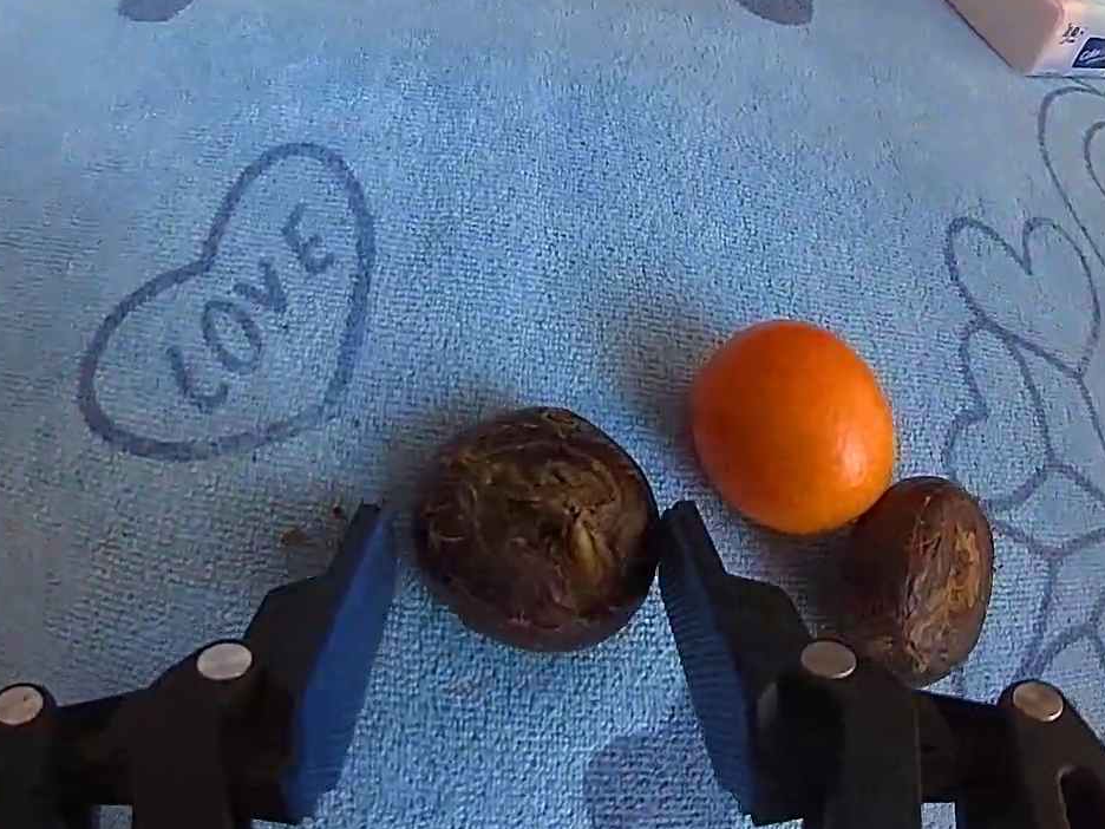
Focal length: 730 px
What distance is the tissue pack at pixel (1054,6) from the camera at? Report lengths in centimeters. About 23.3 cm.
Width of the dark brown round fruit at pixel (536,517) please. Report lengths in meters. About 0.038 m.
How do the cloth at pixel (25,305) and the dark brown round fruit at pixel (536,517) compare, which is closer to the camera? The dark brown round fruit.
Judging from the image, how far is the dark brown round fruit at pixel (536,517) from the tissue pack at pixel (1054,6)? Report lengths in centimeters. About 31.6 cm.
